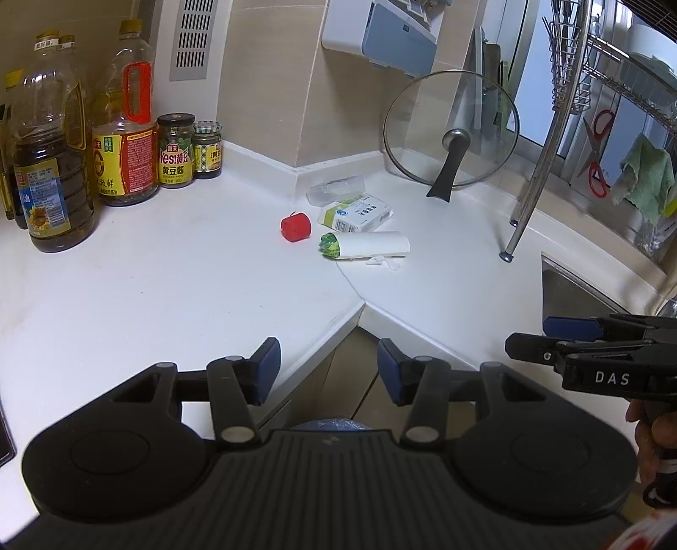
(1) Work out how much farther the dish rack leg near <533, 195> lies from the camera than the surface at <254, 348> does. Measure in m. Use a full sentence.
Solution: Seen from the camera, the dish rack leg near <533, 195> lies further off than the surface at <254, 348> by about 0.179 m.
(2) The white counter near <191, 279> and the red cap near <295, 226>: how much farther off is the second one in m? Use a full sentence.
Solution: In this image, the red cap near <295, 226> is behind the white counter near <191, 279> by roughly 0.088 m.
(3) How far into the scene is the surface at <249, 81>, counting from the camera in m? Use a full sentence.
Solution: From the viewpoint of this photo, the surface at <249, 81> is 0.471 m away.
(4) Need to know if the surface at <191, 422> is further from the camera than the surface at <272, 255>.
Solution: No
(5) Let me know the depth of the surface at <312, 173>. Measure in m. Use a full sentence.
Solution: Relative to the camera, the surface at <312, 173> sits at a depth of 0.517 m.
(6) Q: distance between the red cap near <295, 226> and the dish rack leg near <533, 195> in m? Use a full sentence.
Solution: The direct distance between the red cap near <295, 226> and the dish rack leg near <533, 195> works out to 0.408 m.
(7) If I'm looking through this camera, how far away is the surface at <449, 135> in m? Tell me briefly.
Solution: The depth of the surface at <449, 135> is 0.607 m.
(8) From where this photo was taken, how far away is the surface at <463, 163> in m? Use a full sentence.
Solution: From the lens, the surface at <463, 163> is about 0.758 m away.
